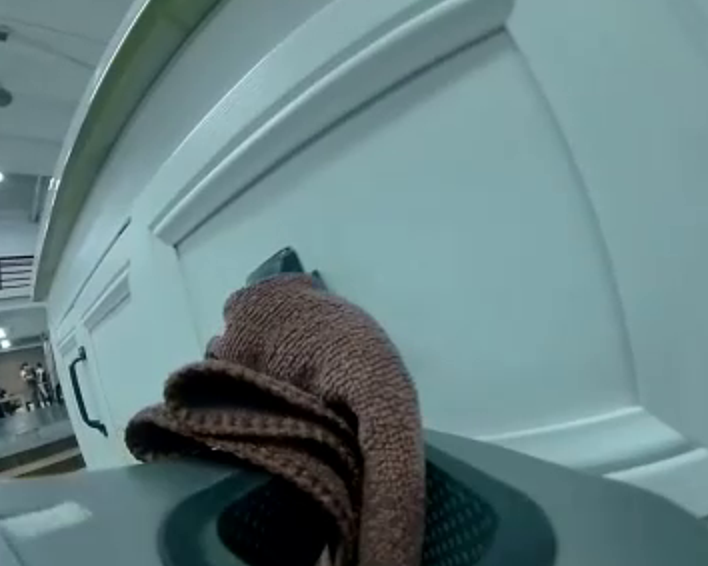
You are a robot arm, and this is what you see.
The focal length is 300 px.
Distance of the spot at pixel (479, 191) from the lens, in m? 0.085 m
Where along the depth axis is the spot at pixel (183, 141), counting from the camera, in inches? 6.6 in
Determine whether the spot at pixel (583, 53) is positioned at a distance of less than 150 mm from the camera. Yes
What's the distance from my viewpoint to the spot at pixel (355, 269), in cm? 11.2 cm
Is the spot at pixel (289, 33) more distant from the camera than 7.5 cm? Yes
